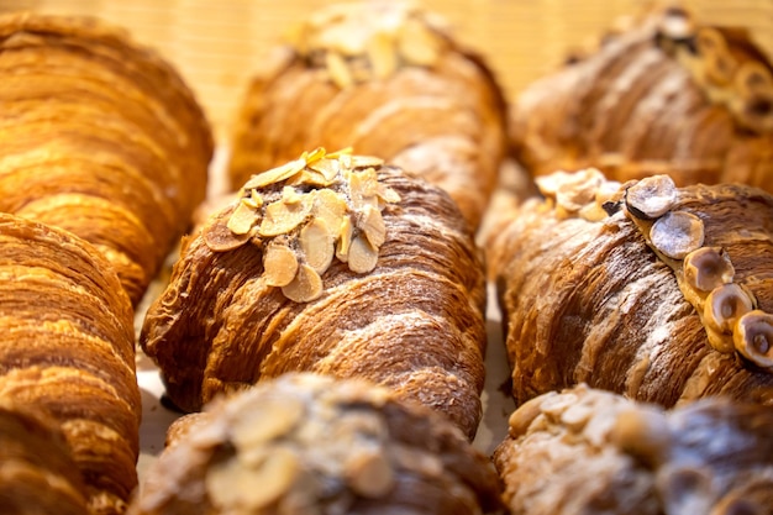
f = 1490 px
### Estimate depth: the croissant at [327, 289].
around 41.6 centimetres

